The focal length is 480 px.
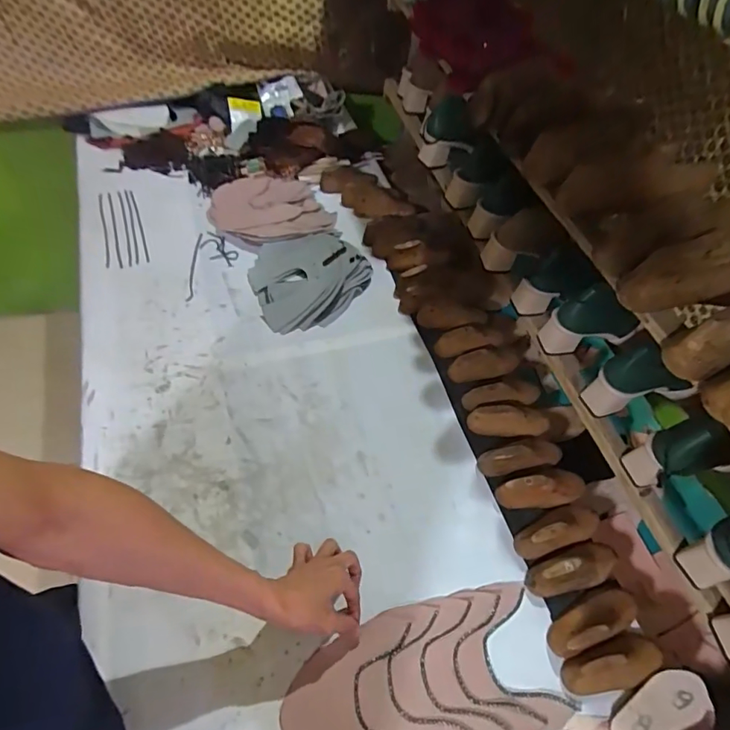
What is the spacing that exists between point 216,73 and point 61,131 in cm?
42.2

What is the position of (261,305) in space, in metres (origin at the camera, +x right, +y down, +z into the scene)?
(-0.196, -0.112, 0.904)

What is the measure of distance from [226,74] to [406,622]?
137.7 centimetres

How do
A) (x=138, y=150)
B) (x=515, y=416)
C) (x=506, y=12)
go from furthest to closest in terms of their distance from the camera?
(x=138, y=150), (x=506, y=12), (x=515, y=416)

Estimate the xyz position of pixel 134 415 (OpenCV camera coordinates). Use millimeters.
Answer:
(-364, 79, 753)

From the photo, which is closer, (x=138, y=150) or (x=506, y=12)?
(x=506, y=12)

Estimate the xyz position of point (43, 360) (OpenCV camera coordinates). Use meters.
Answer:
(-1.278, -0.016, 1.896)

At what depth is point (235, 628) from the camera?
0.594 meters

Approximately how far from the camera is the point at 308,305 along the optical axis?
2.890 feet

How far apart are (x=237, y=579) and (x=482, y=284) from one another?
2.720ft

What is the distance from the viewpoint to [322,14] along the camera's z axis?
1.261m

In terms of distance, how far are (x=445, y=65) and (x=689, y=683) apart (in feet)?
3.483

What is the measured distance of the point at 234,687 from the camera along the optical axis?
56.0 centimetres

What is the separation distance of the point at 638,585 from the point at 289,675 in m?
0.598

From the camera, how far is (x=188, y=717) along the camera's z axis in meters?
0.540

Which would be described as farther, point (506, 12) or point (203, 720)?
point (506, 12)

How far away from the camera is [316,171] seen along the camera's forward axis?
115.3cm

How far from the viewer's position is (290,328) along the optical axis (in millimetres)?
881

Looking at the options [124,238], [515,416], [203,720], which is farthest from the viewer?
[124,238]

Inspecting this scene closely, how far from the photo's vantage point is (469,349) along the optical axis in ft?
2.773

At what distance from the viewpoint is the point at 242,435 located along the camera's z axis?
2.473 ft

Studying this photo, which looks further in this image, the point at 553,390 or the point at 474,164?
the point at 553,390

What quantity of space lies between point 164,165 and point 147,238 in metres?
0.245
